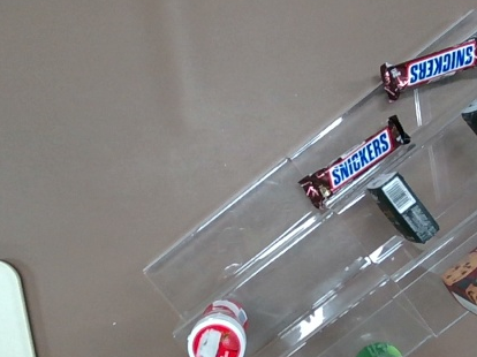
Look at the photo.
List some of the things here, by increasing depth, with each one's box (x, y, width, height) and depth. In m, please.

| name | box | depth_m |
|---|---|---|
| chocolate candy bar | [368, 173, 71, 70] | 0.430 |
| chocolate candy bar | [298, 115, 112, 93] | 0.500 |

